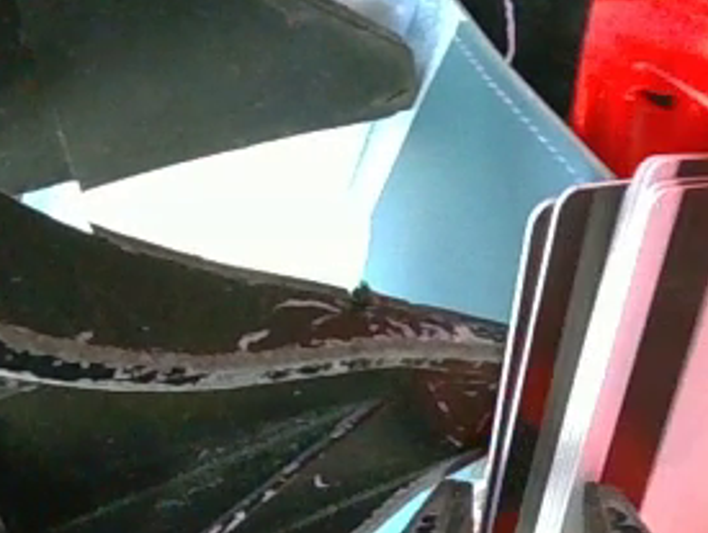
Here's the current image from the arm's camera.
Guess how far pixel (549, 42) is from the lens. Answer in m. Roughly 0.184 m.
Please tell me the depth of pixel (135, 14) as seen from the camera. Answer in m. Roughly 0.169 m.
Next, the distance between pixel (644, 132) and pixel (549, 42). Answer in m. Roughly 0.045 m.
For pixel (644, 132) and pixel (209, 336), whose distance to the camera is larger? Pixel (644, 132).
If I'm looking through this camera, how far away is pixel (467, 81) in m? Roughly 0.181 m.
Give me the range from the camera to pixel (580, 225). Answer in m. Roughly 0.123 m.
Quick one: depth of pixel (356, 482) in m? Roughly 0.138 m.
